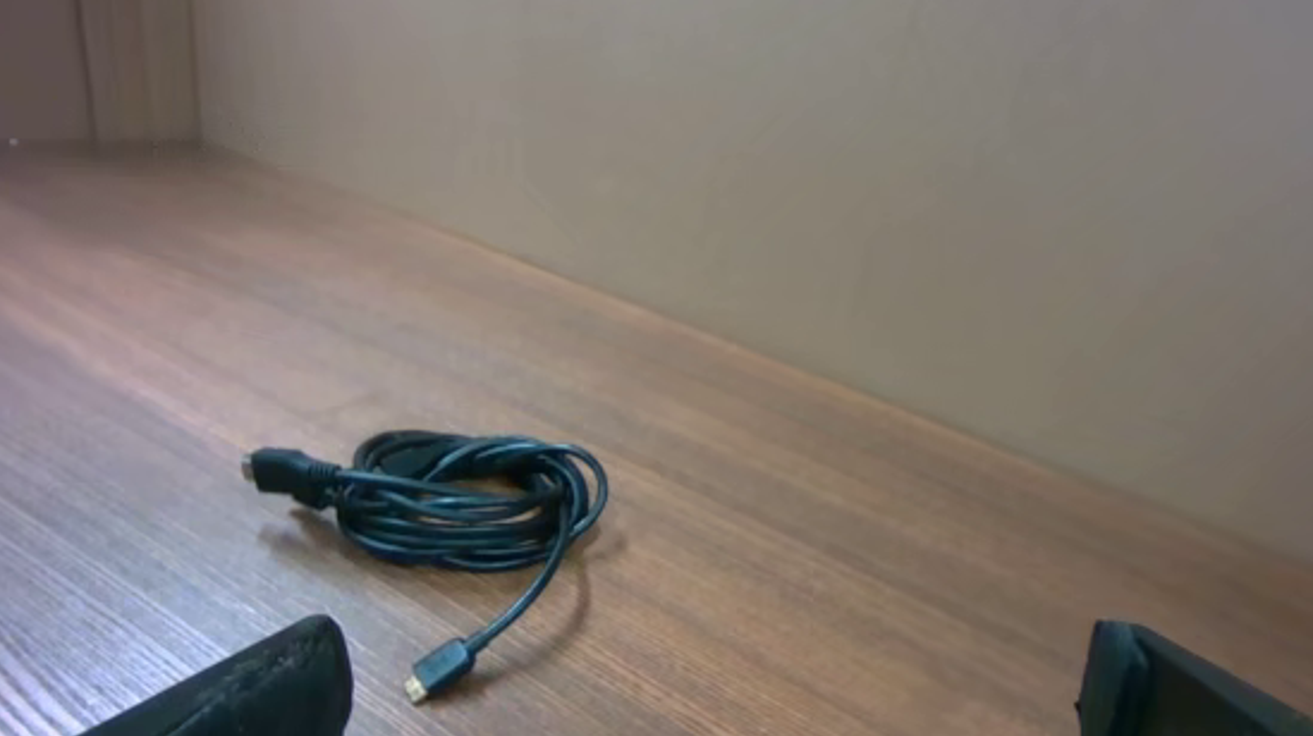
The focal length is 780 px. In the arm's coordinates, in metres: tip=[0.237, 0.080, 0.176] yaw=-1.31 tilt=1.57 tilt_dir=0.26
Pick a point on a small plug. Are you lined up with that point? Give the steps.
Small plug: at (446, 663)
Spot straight below the gripper: below the image
Gap right in the image ~ -0.077 m
Gap up in the image ~ 0.159 m
Image right, in the arm's axes = (cos(yaw), sin(yaw)) = (cos(-1.31), sin(-1.31)) = (0.258, -0.966)
Image up, in the arm's axes = (-sin(yaw), cos(yaw)) = (0.966, 0.258)
Move = gap right * image right + gap up * image up = -0.077 * (0.258, -0.966) + 0.159 * (0.966, 0.258) = (0.134, 0.115) m
Goal = tip + move = (0.237, 0.080) + (0.134, 0.115) = (0.371, 0.195) m
Distance to move = sqrt(0.134**2 + 0.115**2) = 0.177 m
Lined up (within 0.02 m)? 0.177 >= 0.02, so no
